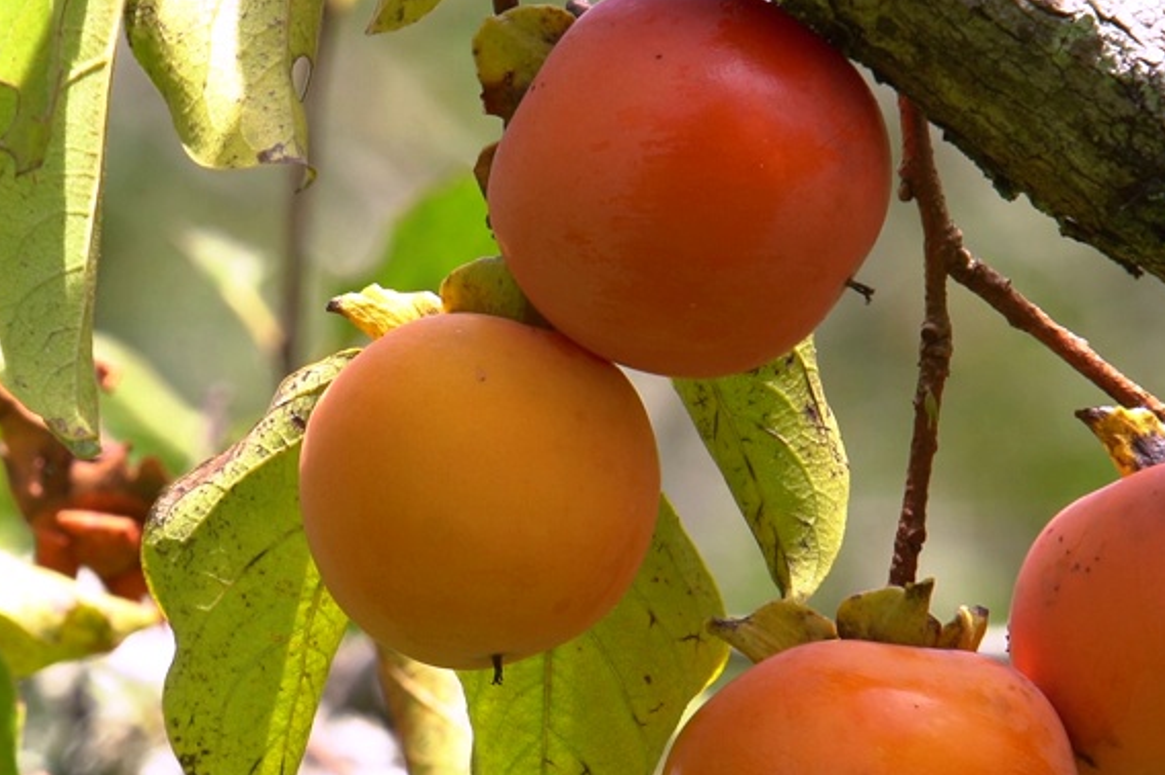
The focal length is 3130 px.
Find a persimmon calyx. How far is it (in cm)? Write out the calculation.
Position in the image: (856, 624)
Endpoints: (712, 630), (985, 616)
Size in the image = sqrt((985 - 712)**2 + (630 - 616)**2) = 273 px
Actual size ~ 4.1 cm
Depth = focal length * actual size / size in the image = 3130 * 4.1 / 273 = 47.0 cm
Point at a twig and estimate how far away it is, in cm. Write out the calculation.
Position in the image: (932, 335)
Endpoints: (911, 583), (917, 105)
Size in the image = sqrt((917 - 911)**2 + (583 - 105)**2) = 478 px
Actual size ~ 7.0 cm
Depth = focal length * actual size / size in the image = 3130 * 7.0 / 478 = 45.8 cm
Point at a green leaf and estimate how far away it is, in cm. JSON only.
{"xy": [245, 614], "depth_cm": 48.4}
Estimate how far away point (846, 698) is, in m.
0.44
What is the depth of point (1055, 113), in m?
0.43
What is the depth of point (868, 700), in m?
0.44
